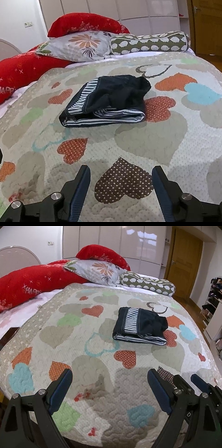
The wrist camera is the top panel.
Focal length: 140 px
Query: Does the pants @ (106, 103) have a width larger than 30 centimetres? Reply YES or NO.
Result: NO
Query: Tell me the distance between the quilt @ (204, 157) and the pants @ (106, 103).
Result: 189 millimetres
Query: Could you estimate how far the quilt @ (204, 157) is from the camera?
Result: 186 millimetres
